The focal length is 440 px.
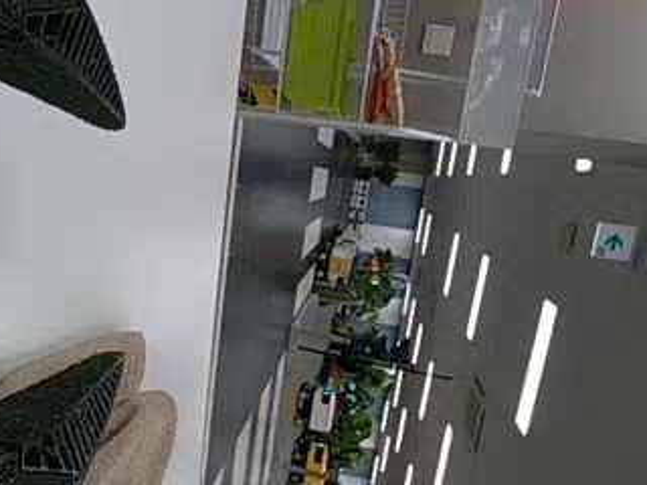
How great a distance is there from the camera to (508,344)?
16.444 ft

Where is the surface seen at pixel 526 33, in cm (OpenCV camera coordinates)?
(69.1, -71.5, 152.0)

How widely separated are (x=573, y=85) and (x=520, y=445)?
11.716 feet

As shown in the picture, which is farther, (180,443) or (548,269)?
(548,269)

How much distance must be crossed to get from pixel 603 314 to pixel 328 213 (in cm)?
639.0

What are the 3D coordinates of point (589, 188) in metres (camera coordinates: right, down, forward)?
(2.184, -0.443, 3.706)

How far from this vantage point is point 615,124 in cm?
192.8

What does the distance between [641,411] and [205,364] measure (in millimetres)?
3013

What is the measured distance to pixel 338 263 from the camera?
9.01m

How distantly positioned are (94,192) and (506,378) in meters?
5.27

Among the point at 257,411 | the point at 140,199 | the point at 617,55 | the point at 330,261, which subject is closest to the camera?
the point at 140,199

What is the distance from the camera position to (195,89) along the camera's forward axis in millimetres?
461

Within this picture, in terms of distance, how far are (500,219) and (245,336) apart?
3936 mm

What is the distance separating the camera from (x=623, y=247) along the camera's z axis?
113.11 inches

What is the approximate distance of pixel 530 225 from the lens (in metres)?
4.96

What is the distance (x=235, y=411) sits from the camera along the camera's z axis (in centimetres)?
418.4

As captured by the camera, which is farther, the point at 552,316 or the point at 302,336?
the point at 302,336

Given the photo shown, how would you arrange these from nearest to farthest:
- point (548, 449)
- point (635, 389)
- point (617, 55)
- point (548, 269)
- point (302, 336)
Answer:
point (617, 55) < point (635, 389) < point (548, 449) < point (548, 269) < point (302, 336)

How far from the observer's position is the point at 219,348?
341.6 centimetres

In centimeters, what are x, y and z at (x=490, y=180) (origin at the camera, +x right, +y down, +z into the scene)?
(256.7, -95.6, 690.4)

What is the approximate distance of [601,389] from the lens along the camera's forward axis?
3.11 meters

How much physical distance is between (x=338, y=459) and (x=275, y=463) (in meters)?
3.36

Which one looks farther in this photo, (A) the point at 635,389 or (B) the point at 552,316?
(B) the point at 552,316
